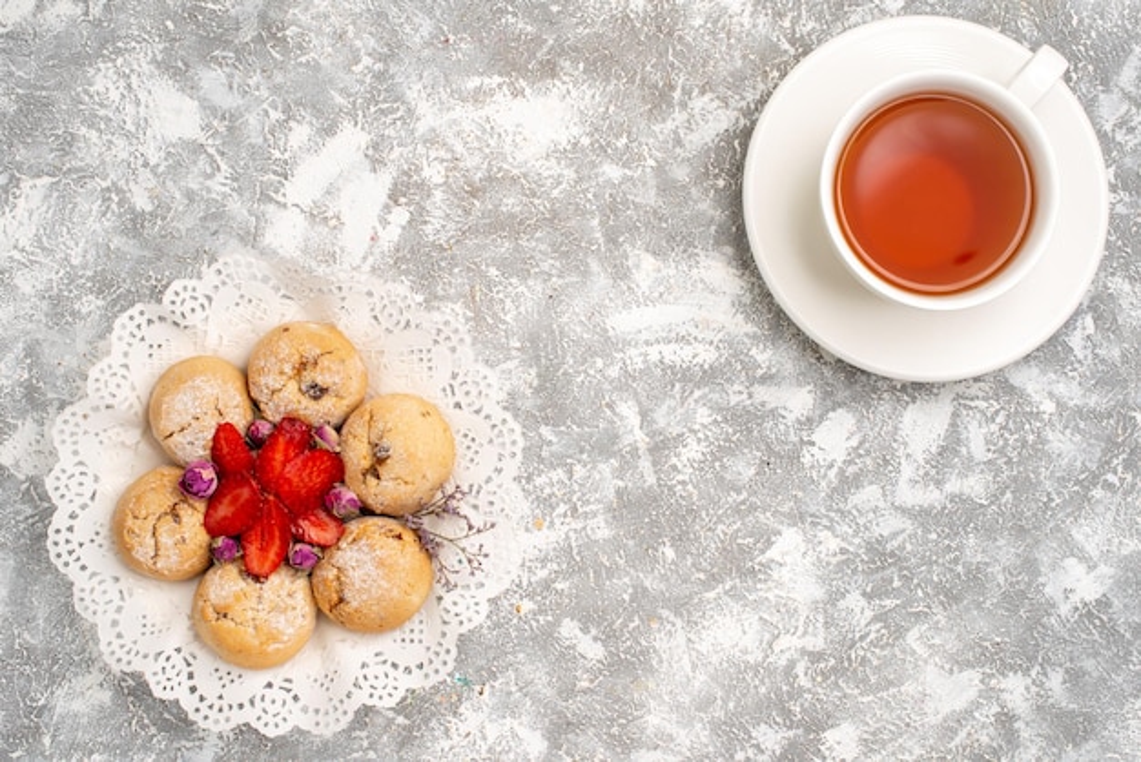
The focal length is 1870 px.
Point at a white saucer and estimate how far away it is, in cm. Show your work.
Location: (822, 268)
Edges: (782, 82), (1041, 341)
Size in pixels = sqrt((1041 - 782)^2 + (341 - 82)^2) = 366 px
True size ≈ 14.9 cm
Depth = focal length * true size / size in pixels = 1870 * 14.9 / 366 = 76.1 cm
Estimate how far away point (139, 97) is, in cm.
80.7
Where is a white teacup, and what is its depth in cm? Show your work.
Location: (943, 185)
Edges: (864, 285), (1052, 50)
Size in pixels = sqrt((1052 - 864)^2 + (285 - 50)^2) = 301 px
True size ≈ 12.0 cm
Depth = focal length * true size / size in pixels = 1870 * 12.0 / 301 = 74.6 cm
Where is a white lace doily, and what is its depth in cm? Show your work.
Location: (132, 451)
Edges: (179, 702), (383, 283)
Size in pixels = sqrt((383 - 179)^2 + (702 - 283)^2) = 466 px
True size ≈ 19.3 cm
Depth = focal length * true size / size in pixels = 1870 * 19.3 / 466 = 77.4 cm
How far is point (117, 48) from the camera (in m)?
0.81
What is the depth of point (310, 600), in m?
0.77
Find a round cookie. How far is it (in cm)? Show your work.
Location: (374, 575)
Edges: (325, 613), (418, 542)
Size in pixels = sqrt((418 - 325)^2 + (613 - 542)^2) = 117 px
True size ≈ 4.7 cm
Depth = focal length * true size / size in pixels = 1870 * 4.7 / 117 = 75.1 cm
